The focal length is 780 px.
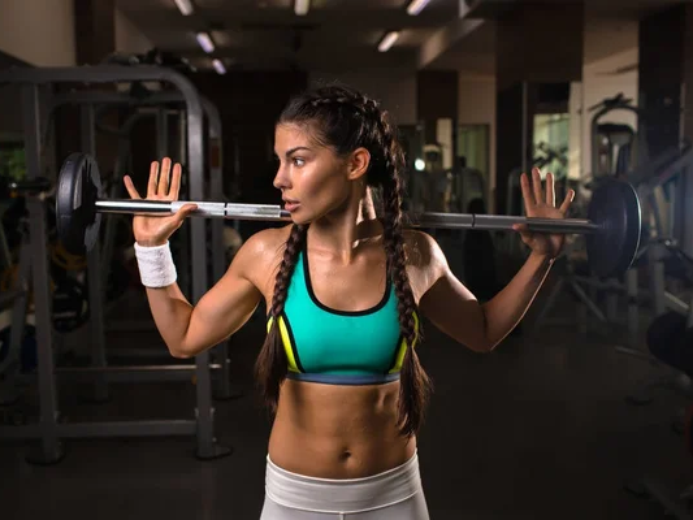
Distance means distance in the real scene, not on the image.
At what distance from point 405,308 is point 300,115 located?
30 centimetres

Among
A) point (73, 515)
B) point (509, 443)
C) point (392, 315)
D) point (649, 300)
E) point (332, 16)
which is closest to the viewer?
point (392, 315)

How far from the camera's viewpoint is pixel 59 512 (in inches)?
94.9

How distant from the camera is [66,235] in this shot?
1128 mm

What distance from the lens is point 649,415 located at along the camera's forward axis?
3328 millimetres

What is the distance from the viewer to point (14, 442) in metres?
3.05

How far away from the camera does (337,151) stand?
104 cm

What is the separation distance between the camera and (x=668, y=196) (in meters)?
6.13

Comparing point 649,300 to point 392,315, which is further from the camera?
point 649,300

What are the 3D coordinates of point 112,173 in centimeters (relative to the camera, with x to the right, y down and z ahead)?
(-127, -47, 422)

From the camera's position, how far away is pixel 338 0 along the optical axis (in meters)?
7.19

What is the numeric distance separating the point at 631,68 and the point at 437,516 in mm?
9477

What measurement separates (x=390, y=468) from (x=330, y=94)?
54 centimetres

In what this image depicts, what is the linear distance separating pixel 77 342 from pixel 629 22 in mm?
6122

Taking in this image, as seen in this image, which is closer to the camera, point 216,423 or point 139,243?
point 139,243

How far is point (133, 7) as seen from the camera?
7.46 meters

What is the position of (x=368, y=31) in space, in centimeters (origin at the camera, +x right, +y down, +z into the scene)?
(25, -261, 887)

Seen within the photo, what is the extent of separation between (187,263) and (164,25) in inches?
188

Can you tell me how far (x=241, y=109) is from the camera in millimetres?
11983

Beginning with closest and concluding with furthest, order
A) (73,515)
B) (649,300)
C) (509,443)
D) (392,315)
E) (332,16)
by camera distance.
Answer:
(392,315) → (73,515) → (509,443) → (649,300) → (332,16)

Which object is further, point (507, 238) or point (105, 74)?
point (507, 238)

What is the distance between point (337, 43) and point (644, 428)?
7391 millimetres

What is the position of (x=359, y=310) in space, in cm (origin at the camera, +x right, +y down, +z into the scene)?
(2, 7, 106)
